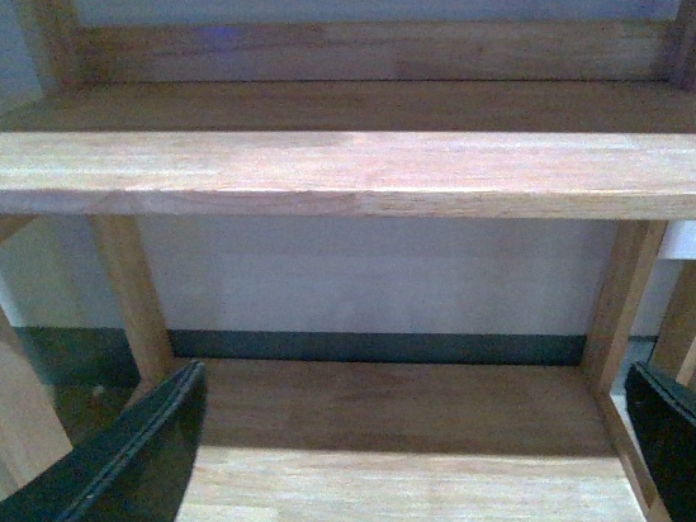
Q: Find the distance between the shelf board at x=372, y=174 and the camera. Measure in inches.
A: 12.0 inches
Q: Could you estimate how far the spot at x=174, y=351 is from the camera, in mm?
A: 793 millimeters
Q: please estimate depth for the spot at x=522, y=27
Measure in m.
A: 0.487 meters
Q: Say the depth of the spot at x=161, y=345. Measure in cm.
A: 76.1 centimeters
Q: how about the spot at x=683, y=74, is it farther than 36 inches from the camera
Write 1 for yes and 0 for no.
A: 0
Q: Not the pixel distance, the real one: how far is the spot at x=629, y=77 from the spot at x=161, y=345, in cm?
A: 69.5 centimeters
